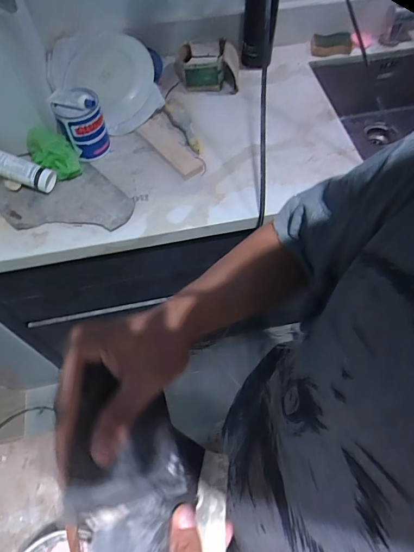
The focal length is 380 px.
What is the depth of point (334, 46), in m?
1.056
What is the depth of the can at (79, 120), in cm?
84.6
